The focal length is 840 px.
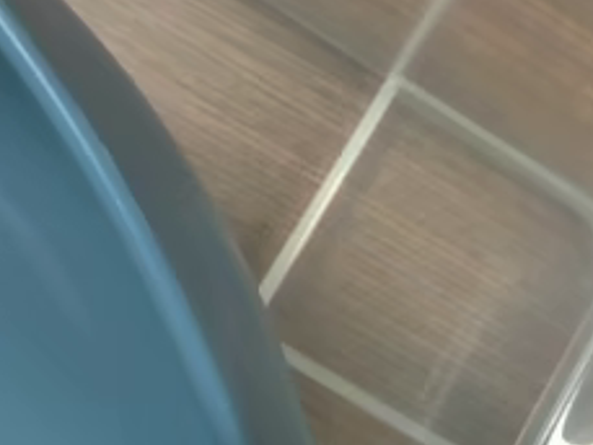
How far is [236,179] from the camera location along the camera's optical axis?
0.642 ft

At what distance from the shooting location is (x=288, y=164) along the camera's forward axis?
19.8 cm

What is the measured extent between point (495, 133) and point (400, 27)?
3.5cm

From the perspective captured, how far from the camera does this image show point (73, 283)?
0.122m

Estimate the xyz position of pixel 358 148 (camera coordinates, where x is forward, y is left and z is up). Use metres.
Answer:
(0.200, -0.015, 0.018)

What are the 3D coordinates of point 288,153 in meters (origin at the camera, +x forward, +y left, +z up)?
(0.198, 0.002, 0.016)

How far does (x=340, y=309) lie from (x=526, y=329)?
0.153 feet

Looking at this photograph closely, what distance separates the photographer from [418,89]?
20.3 centimetres

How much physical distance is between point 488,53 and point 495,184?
0.033 m

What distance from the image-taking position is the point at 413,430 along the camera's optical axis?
0.650ft

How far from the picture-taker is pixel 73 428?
12.7 centimetres

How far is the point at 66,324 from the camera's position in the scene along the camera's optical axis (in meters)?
0.125

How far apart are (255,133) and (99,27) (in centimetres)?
4.3

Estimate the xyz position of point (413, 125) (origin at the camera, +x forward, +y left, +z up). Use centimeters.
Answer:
(20.2, -2.8, 2.4)

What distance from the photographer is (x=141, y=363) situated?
0.121 meters

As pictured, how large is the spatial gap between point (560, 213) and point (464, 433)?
5.9 cm

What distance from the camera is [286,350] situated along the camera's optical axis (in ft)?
0.639
